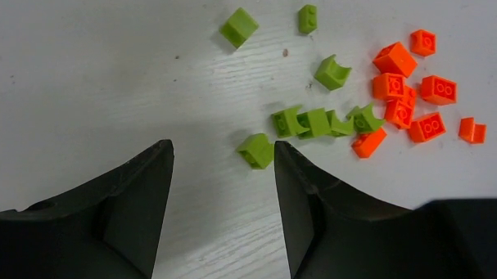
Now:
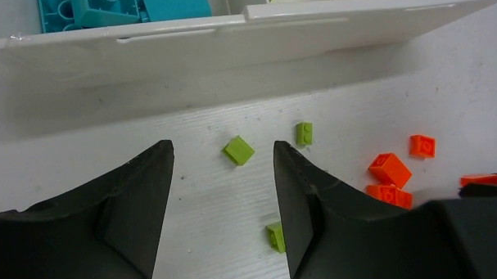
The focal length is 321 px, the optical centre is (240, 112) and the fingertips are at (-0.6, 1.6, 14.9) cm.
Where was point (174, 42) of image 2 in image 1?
out of view
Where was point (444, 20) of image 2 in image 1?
out of view
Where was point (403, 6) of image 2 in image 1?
out of view
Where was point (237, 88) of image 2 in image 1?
out of view
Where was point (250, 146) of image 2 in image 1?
[253, 19]
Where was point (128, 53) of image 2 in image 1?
out of view
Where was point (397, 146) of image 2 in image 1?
[399, 41]
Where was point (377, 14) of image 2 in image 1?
out of view
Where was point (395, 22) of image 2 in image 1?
out of view
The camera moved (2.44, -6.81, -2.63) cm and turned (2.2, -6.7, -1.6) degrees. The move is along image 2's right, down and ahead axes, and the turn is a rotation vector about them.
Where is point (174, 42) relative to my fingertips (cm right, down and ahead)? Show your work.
Match in image 1: out of view, so can't triangulate
Depth ≈ 15.3 cm
Right of the camera = (x - centre x) × depth / focal length = (174 - 240) × 15.3 / 321 = -3.1 cm
Down from the camera = (y - centre y) × depth / focal length = (42 - 112) × 15.3 / 321 = -3.3 cm
From the fingertips = (right, down, depth) - fingertips = (-3.1, -3.3, 15.3) - (-0.6, 1.6, 14.9) = (-2.5, -4.9, 0.4) cm
Between the fingers? no
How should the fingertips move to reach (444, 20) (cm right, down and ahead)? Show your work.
Match in image 1: out of view, so can't triangulate
Depth ≈ 22.2 cm
Right of the camera ≈ 14.3 cm
Down from the camera ≈ -6.5 cm
From the fingertips = (right, down, depth) - fingertips = (14.3, -6.5, 22.2) - (-0.6, 1.6, 14.9) = (14.9, -8.1, 7.3) cm
Between the fingers? no
